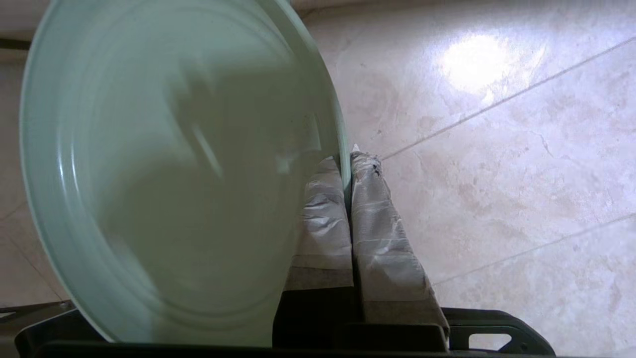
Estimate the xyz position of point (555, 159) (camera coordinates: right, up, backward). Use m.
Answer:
(0.469, 0.042, -0.636)

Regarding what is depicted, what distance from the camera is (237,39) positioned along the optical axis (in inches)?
5.65

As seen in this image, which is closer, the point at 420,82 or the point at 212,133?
the point at 212,133

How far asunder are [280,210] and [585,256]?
80.5 centimetres

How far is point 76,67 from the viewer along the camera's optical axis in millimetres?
162

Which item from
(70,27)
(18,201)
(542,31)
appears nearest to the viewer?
(70,27)

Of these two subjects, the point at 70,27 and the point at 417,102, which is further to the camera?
the point at 417,102

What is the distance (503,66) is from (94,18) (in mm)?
650

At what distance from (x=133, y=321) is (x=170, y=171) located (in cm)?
8.3

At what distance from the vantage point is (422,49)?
2.013ft

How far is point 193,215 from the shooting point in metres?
0.178

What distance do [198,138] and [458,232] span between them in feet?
2.205

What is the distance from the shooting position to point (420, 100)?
643 mm

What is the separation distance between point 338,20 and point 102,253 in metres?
0.582

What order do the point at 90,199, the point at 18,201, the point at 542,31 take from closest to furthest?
the point at 90,199, the point at 542,31, the point at 18,201

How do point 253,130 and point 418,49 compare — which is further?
point 418,49

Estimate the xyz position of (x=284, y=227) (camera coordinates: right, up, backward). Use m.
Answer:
(-0.017, -0.023, -0.157)

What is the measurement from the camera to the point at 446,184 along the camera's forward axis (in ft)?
2.249

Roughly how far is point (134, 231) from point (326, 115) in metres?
0.132

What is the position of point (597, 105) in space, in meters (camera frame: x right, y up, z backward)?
(0.519, 0.139, -0.598)

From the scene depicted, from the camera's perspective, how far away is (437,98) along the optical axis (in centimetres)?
63.7

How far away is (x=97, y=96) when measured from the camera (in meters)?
0.169

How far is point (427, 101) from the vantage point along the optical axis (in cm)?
64.1
